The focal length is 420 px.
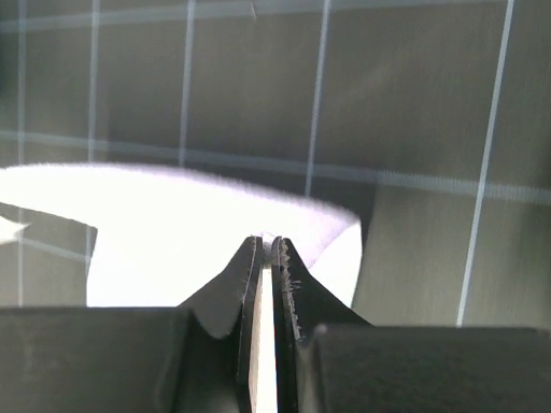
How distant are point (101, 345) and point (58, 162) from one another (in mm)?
418

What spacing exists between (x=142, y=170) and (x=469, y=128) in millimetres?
250

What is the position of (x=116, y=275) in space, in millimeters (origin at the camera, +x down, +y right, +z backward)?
(60, -137, -364)

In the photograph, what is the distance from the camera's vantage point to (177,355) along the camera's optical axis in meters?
0.03

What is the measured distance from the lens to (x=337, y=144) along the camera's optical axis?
27.1cm

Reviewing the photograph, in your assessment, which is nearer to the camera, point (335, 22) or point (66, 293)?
point (335, 22)

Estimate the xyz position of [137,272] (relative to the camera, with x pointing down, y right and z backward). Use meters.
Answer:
(0.054, -0.112, -0.342)

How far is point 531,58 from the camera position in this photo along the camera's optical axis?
0.22 metres

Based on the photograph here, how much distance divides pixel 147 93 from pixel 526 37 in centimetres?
26.5

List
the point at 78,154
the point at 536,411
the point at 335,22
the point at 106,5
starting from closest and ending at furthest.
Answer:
the point at 536,411 → the point at 335,22 → the point at 106,5 → the point at 78,154

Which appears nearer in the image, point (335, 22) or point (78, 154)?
point (335, 22)

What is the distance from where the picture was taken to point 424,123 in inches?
9.65

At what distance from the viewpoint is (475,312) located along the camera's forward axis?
24.4cm

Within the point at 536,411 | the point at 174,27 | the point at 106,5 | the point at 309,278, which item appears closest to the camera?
the point at 536,411

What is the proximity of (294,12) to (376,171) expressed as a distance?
118mm

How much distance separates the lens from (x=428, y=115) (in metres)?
0.24

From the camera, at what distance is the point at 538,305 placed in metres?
0.23

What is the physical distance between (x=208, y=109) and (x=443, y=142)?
168mm

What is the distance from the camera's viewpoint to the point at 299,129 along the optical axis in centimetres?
28.2

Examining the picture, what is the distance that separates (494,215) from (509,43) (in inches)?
3.66

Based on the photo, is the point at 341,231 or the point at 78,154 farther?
the point at 78,154

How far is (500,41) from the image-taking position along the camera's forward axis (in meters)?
0.22

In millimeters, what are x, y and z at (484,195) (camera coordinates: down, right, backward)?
(-6, 117, -235)
